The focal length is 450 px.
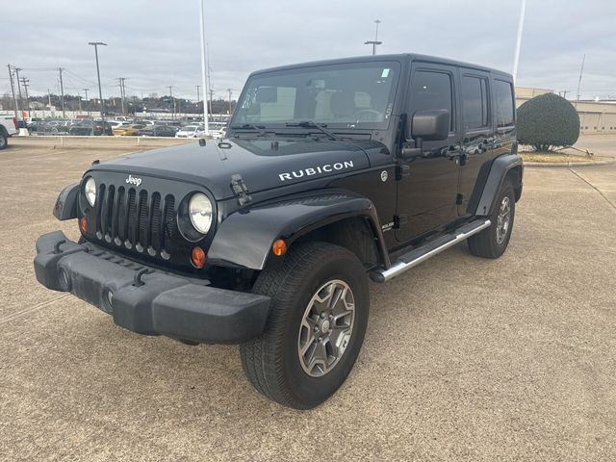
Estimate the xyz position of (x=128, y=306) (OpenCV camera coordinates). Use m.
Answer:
(-0.84, 0.35, 2.11)

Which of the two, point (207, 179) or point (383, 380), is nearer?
point (207, 179)

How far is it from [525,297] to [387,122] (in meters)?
2.09

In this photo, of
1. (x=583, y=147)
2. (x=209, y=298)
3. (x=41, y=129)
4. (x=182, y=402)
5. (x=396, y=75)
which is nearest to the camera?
(x=209, y=298)

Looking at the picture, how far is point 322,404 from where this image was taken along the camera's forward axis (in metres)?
2.57

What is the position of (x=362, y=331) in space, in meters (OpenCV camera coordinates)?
(0.34, 0.62, 2.80)

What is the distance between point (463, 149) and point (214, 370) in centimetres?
291

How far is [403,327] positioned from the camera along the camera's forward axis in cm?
347

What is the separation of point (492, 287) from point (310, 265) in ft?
8.75

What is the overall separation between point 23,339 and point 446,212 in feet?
11.7

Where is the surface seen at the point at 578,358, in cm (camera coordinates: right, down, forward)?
(182, 86, 304)

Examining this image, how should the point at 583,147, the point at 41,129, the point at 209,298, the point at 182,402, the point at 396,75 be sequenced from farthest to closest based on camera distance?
the point at 41,129 → the point at 583,147 → the point at 396,75 → the point at 182,402 → the point at 209,298

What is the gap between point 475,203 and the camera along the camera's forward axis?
4.64 metres

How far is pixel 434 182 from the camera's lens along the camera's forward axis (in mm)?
3799

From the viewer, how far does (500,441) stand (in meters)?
2.26

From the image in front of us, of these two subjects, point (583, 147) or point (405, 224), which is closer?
point (405, 224)

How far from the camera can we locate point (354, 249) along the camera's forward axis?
2932mm

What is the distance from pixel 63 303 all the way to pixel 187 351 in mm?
1449

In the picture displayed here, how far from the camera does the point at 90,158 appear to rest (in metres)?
16.3

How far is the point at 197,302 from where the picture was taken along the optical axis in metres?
2.03

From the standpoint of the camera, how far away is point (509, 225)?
209 inches

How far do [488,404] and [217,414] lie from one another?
4.97 ft

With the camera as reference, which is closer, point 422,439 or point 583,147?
point 422,439
